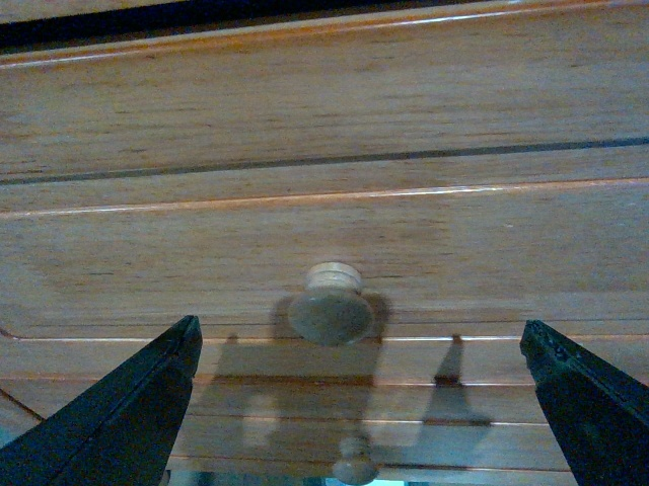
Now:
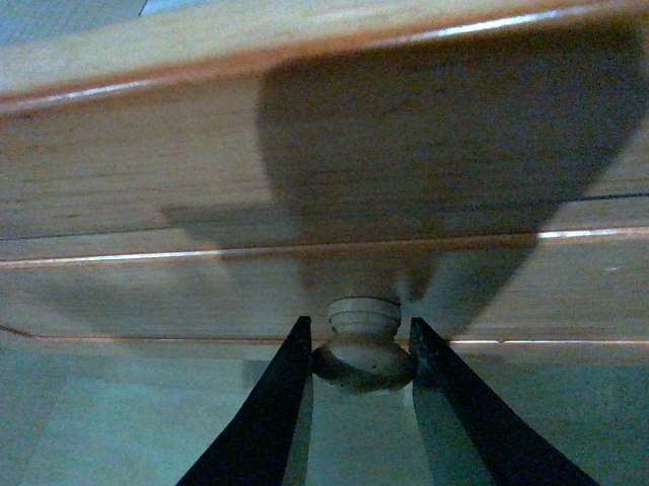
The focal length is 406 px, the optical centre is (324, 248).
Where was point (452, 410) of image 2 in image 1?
on the gripper
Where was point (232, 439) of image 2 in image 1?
on the gripper
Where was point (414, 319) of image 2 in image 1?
on the gripper
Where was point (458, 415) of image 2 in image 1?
on the gripper
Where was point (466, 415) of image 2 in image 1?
on the gripper
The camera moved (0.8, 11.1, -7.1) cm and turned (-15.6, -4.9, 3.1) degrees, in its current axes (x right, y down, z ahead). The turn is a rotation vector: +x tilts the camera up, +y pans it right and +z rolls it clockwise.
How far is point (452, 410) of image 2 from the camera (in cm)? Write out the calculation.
Match in image 1: it moves with the camera, so can't triangulate
Estimated depth ≈ 7.2 cm
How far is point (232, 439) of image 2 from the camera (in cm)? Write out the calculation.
Match in image 1: it moves with the camera, so can't triangulate
Estimated depth ≈ 6.2 cm
